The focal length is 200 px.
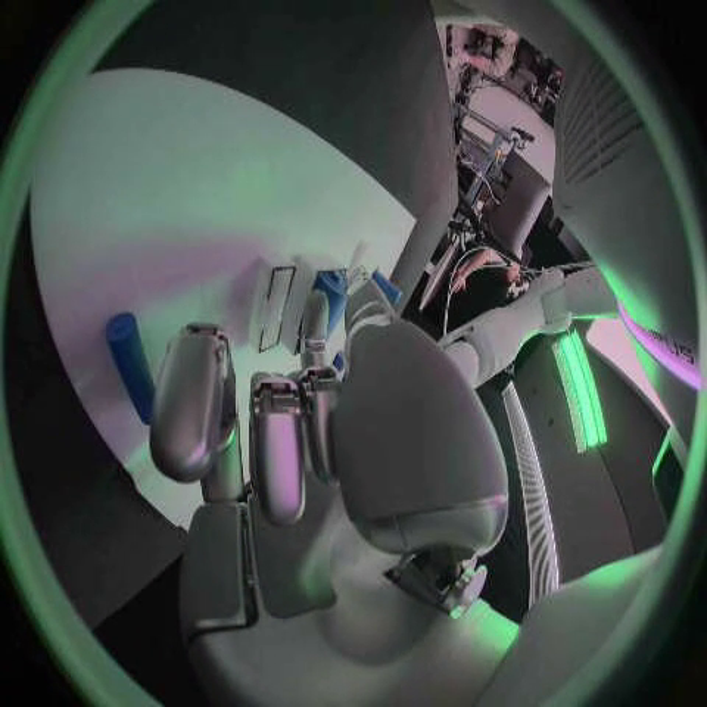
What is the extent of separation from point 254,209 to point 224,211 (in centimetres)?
1.6

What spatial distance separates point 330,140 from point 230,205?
0.07 m

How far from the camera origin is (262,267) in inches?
4.29

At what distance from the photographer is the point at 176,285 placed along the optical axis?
69mm

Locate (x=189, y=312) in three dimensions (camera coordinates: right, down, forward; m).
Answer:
(-0.081, -0.016, 0.082)

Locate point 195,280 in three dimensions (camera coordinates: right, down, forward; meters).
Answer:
(-0.074, -0.028, 0.077)

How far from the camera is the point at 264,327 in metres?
0.13

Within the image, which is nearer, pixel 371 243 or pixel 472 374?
pixel 371 243

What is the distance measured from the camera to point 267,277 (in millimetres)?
108

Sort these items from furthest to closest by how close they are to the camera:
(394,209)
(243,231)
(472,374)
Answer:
(472,374)
(394,209)
(243,231)

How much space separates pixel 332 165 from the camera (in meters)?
0.10

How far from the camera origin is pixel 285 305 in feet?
0.42

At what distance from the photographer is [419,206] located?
270 mm

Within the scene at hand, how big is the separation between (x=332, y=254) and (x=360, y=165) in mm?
62

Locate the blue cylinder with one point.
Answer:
(128, 366)

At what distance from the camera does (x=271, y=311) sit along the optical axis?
12.2cm

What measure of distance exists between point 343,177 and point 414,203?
18.1cm

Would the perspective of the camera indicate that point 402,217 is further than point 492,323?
No
